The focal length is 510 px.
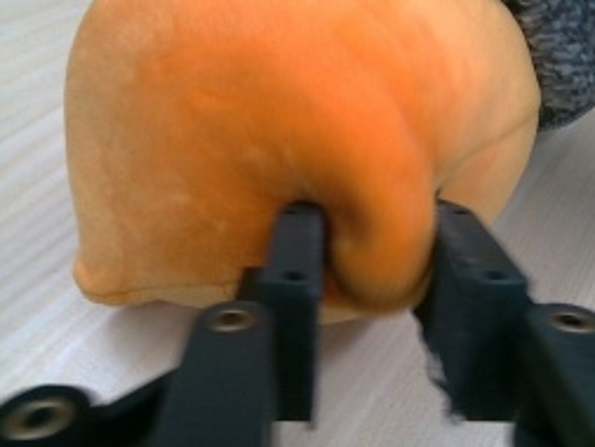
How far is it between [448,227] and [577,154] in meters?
0.177

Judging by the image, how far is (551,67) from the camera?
0.431 feet

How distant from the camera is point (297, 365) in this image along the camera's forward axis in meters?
0.076

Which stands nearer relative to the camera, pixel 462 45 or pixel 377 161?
pixel 377 161

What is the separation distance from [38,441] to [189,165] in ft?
0.187

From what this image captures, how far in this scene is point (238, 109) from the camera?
0.090m

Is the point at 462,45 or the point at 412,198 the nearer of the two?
the point at 412,198

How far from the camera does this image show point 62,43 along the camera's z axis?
0.254m

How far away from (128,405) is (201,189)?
49 millimetres

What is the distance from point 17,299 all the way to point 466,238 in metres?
0.148

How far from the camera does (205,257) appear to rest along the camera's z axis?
11.1 centimetres

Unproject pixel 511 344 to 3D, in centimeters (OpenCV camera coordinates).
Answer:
(2.9, 1.7, 6.8)

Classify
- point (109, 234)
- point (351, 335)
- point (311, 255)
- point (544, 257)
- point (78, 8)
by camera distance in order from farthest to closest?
point (78, 8) → point (544, 257) → point (351, 335) → point (109, 234) → point (311, 255)

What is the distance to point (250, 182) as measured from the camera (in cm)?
9.8

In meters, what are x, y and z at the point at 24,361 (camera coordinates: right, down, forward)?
(-0.081, 0.041, 0.157)

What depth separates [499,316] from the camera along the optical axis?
69mm

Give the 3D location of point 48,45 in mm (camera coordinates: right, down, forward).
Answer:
(-120, -86, 252)

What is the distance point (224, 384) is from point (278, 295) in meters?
0.018

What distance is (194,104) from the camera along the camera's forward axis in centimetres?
9.4

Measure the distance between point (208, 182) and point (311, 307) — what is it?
39 millimetres

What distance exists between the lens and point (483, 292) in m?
0.069

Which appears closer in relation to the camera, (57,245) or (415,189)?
(415,189)

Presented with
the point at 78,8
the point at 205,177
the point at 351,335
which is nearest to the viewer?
the point at 205,177
